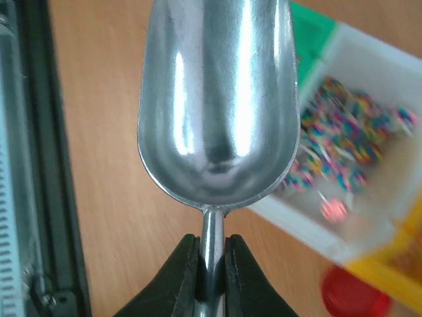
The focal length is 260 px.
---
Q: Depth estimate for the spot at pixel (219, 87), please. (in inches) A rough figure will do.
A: around 4 inches
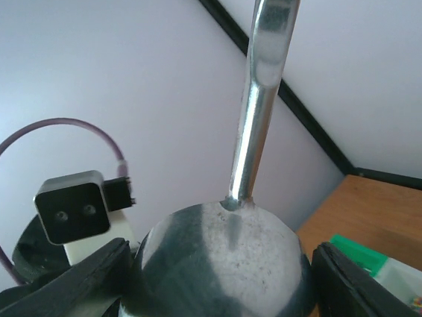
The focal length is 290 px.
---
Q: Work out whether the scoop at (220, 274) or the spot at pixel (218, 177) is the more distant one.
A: the spot at pixel (218, 177)
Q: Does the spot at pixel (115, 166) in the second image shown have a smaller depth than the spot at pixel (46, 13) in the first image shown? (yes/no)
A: no
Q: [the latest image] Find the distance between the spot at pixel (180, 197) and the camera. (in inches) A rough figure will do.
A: around 29 inches
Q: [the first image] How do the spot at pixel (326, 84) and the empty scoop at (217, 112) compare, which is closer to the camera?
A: the empty scoop at (217, 112)
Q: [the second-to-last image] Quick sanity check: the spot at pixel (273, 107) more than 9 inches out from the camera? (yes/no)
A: no
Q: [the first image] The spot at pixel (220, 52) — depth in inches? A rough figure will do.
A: around 4 inches
